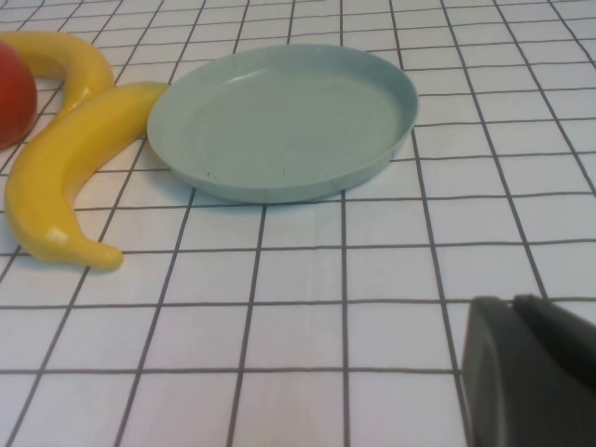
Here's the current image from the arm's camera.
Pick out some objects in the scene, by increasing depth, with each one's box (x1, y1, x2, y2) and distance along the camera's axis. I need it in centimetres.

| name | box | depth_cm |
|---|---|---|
| yellow banana | [5, 82, 168, 270] | 32.2 |
| light green plate | [148, 45, 417, 203] | 40.4 |
| yellow banana | [0, 31, 114, 116] | 42.2 |

